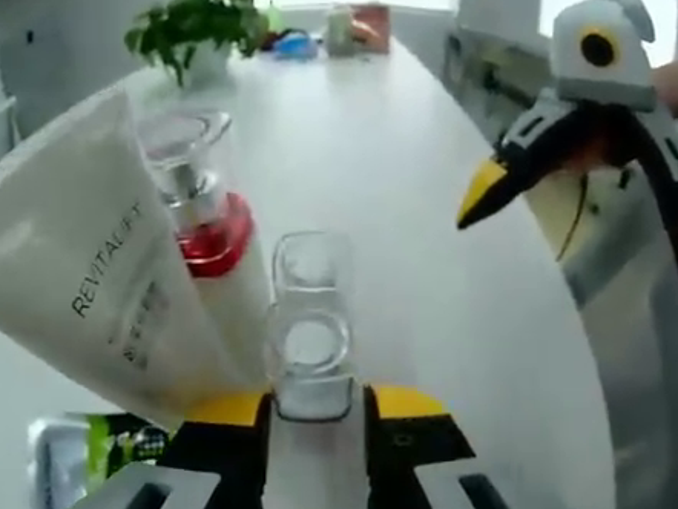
What's the distance between the potted plant at <195, 23> and the point at <356, 258>? Give it in cm.
=> As the crow flies, the potted plant at <195, 23> to the point at <356, 258> is 67.6 centimetres.
Compute the depth of the potted plant at <195, 23> in camera coordinates. Give it in cm.
=> Seen from the camera, the potted plant at <195, 23> lies at a depth of 55.1 centimetres.
Which is more close to camera, the green packet at <95, 451> or the point at <190, 144>?
=> Of the green packet at <95, 451> and the point at <190, 144>, the shallower in depth is the point at <190, 144>.
Farther one, the point at <421, 400> or the point at <565, 290>?
=> Out of the point at <421, 400> and the point at <565, 290>, the one further from the camera is the point at <565, 290>.
I want to know how far the point at <322, 443> is from the camera. Give it in cm.
=> The range from the camera to the point at <322, 443> is 17.3 centimetres.
Let me check the distance from the green packet at <95, 451> to the point at <422, 218>. Give it in cm.
=> The distance separating the green packet at <95, 451> and the point at <422, 218> is roughly 34.7 centimetres.
How far is the point at <565, 290> away from the point at <190, 144>? Give it in cm.
=> The Euclidean distance from the point at <565, 290> to the point at <190, 144> measures 31.9 centimetres.
How far away does the point at <356, 258> sit from the point where this was shot? Give it in cm.
=> The point at <356, 258> has a depth from the camera of 28.4 centimetres.
